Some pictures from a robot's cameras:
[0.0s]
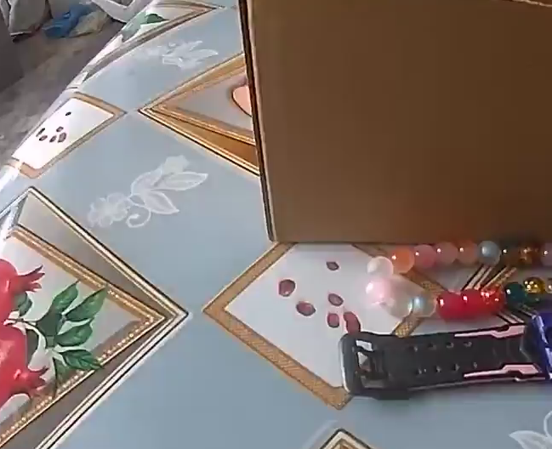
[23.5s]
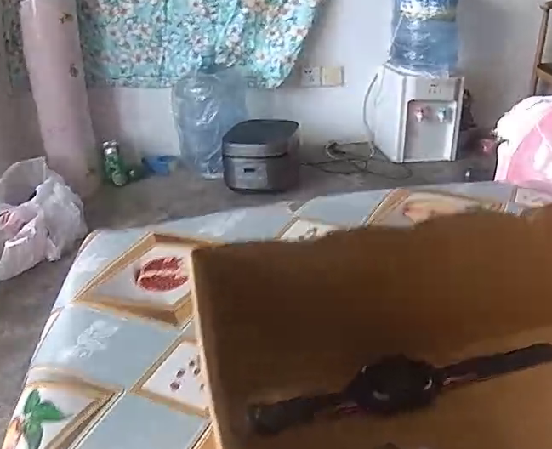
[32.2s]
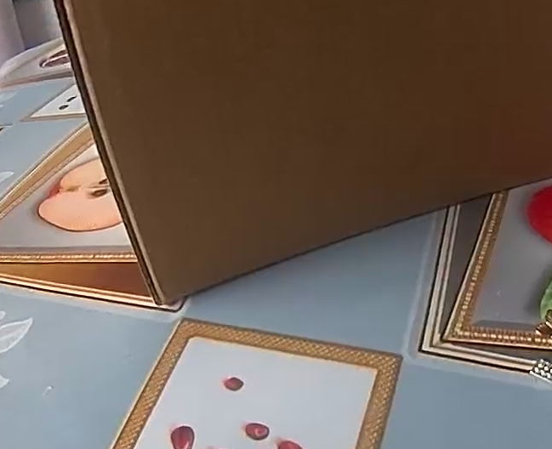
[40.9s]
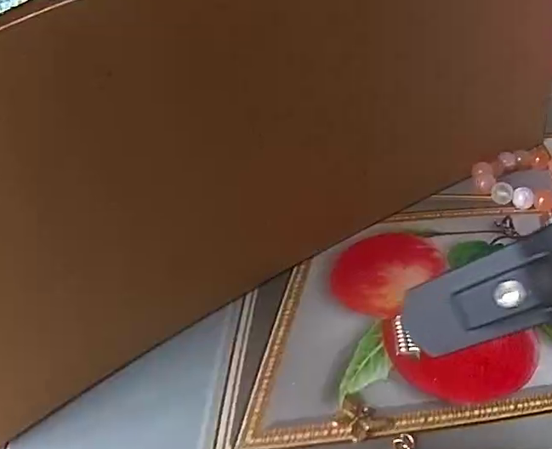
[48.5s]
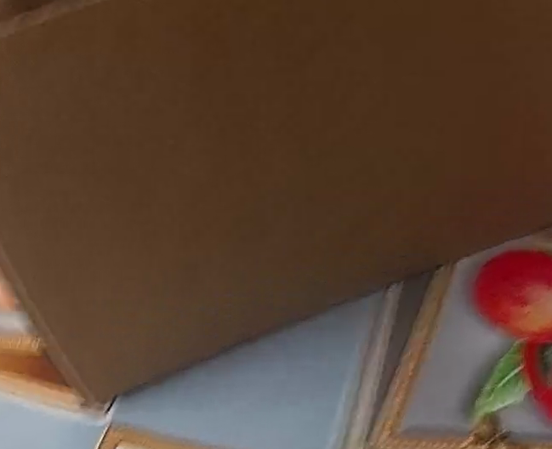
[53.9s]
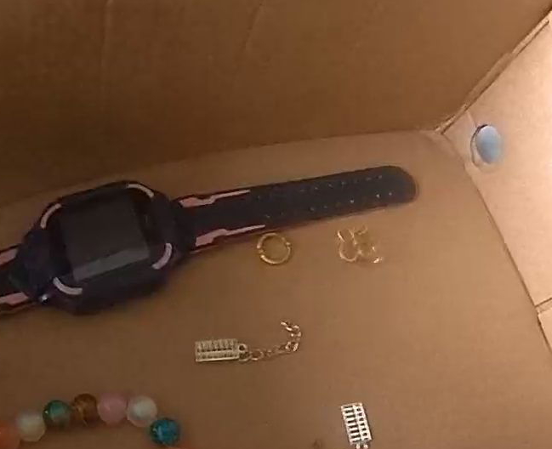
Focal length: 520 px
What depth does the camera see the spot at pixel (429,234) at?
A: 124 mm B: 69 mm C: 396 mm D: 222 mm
D
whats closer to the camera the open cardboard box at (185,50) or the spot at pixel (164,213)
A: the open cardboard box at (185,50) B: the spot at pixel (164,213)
A
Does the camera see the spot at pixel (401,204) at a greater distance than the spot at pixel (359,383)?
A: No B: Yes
B
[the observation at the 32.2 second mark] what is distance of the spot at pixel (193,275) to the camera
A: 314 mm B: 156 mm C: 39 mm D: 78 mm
B
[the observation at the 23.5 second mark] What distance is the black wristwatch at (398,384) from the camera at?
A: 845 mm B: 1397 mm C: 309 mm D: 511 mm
C
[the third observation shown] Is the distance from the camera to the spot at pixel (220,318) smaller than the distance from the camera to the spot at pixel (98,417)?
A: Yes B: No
B
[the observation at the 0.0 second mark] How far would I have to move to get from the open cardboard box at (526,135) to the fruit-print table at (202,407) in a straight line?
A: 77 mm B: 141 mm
B
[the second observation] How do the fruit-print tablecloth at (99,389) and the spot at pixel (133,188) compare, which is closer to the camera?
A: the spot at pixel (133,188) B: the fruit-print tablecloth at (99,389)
B
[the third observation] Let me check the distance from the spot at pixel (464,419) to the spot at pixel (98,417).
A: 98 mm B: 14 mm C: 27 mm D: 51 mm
A
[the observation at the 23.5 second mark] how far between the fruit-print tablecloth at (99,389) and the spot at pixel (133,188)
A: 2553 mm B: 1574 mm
B
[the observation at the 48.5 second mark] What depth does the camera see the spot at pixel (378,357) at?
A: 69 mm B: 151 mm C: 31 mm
B
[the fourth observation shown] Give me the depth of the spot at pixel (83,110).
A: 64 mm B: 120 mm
B
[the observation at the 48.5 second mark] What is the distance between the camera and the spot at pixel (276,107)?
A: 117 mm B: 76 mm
A
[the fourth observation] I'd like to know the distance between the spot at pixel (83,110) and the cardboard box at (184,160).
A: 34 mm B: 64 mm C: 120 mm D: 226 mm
A
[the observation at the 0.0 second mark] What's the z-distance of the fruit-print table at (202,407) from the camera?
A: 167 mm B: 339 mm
A
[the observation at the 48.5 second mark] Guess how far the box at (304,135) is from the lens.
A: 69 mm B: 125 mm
B
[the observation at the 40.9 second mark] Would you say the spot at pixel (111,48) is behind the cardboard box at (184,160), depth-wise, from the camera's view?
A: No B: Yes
A
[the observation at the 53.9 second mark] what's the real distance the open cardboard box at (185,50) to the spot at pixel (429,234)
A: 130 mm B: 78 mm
A
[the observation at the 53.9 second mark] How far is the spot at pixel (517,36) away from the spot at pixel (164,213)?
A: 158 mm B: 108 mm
A
